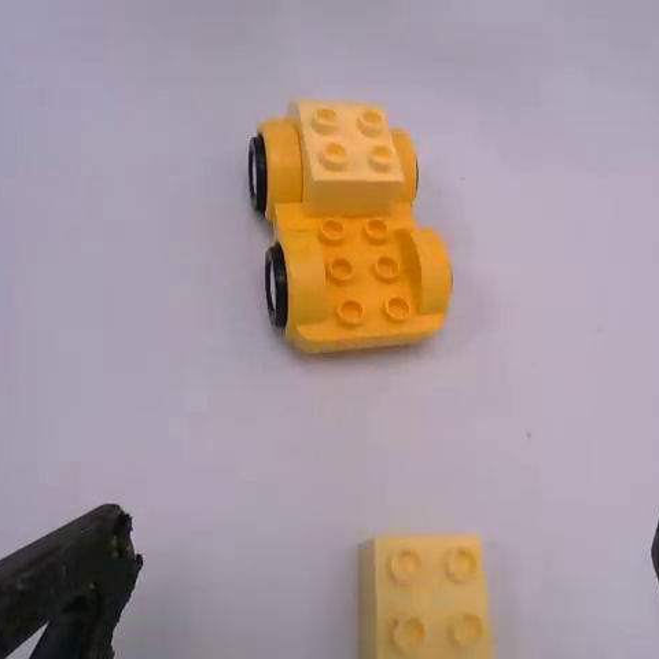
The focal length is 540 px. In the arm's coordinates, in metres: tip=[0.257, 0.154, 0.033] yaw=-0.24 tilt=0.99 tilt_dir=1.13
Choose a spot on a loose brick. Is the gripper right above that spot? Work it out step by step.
Loose brick: pixel (426, 599)
Where the gripper would land: (321, 573)
Error right in the picture ≈ 0.025 m
Error up in the picture ≈ -0.008 m
Picture right, in the arm's axes = (cos(yaw), sin(yaw)) = (cos(-0.24), sin(-0.24)) = (0.971, -0.238)
Picture up, in the arm's axes = (-sin(yaw), cos(yaw)) = (0.238, 0.971)
Move = error right * picture right + error up * picture up = 0.025 * (0.971, -0.238) + (-0.008) * (0.238, 0.971) = (0.022, -0.014) m
New position = tip + move = (0.257, 0.154) + (0.022, -0.014) = (0.279, 0.140) m
Length of the move = sqrt(0.022^2 + (-0.014)^2) = 0.026 m
Lined up (within 0.02 m)? 0.026 >= 0.02, so no
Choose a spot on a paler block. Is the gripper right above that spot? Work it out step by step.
Paler block: pixel (354, 186)
Where the gripper would land: (321, 573)
Error right in the picture ≈ -0.003 m
Error up in the picture ≈ 0.113 m
Picture right, in the arm's axes = (cos(yaw), sin(yaw)) = (cos(-0.24), sin(-0.24)) = (0.971, -0.238)
Picture up, in the arm's axes = (-sin(yaw), cos(yaw)) = (0.238, 0.971)
Move = error right * picture right + error up * picture up = -0.003 * (0.971, -0.238) + 0.113 * (0.238, 0.971) = (0.024, 0.110) m
New position = tip + move = (0.257, 0.154) + (0.024, 0.110) = (0.281, 0.264) m
Length of the move = sqrt(0.024^2 + 0.110^2) = 0.113 m
Lined up (within 0.02 m)? 0.113 >= 0.02, so no
